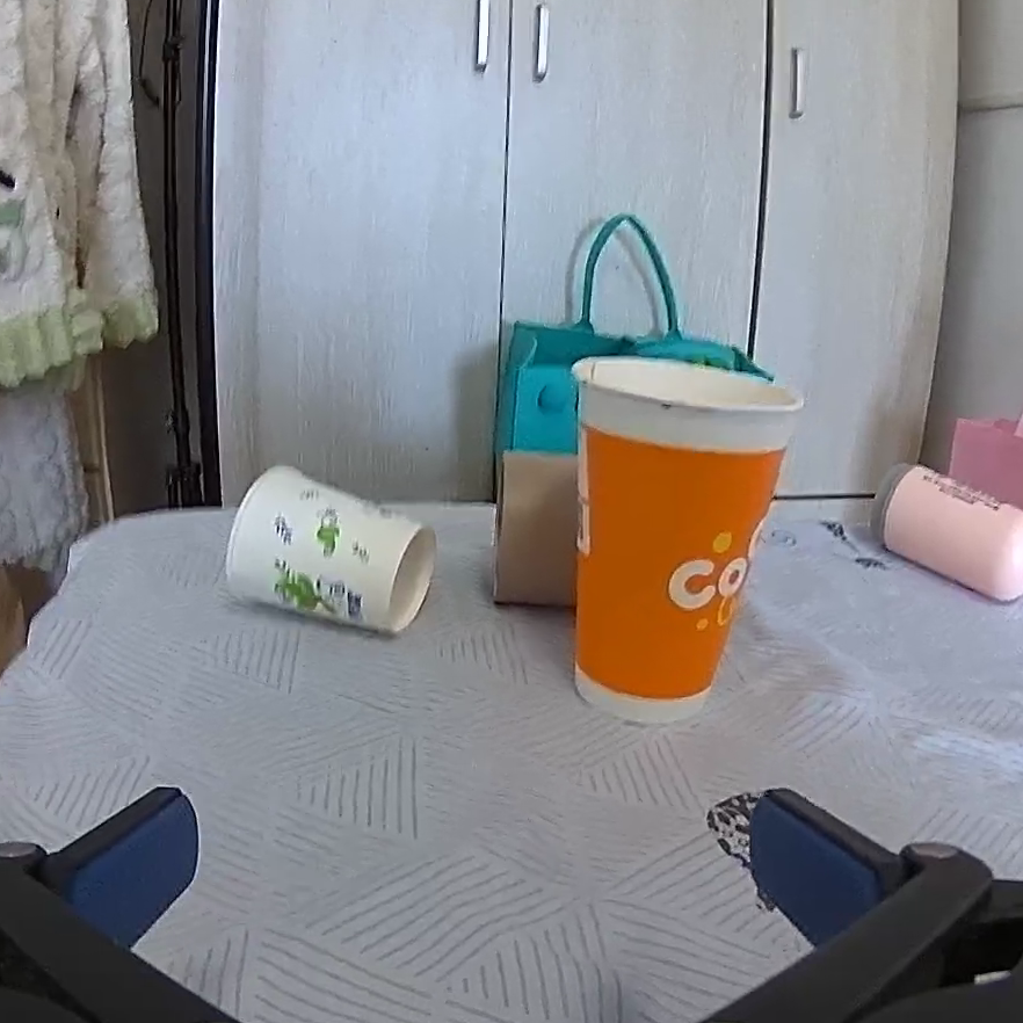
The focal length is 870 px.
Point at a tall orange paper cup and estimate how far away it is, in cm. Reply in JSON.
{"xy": [673, 545], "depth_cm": 30.3}
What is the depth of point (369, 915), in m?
0.236
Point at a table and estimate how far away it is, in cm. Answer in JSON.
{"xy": [454, 784], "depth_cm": 29.9}
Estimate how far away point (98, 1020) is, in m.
0.061
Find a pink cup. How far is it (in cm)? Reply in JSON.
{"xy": [965, 532], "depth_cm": 47.1}
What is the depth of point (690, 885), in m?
0.253
